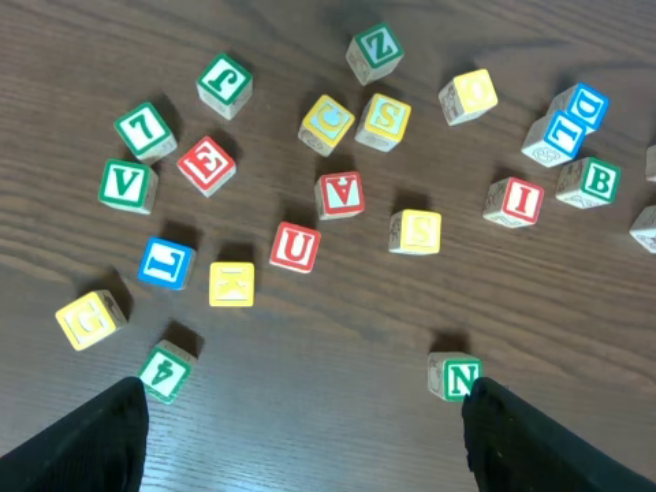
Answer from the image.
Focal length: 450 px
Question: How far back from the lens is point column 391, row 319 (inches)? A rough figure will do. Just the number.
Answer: 14

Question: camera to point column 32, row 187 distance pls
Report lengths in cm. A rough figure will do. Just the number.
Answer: 31

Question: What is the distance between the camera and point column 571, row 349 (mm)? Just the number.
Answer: 379

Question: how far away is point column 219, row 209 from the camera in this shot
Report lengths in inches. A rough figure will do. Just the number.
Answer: 13

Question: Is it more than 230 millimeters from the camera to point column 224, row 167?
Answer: Yes

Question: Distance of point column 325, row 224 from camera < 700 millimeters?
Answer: Yes

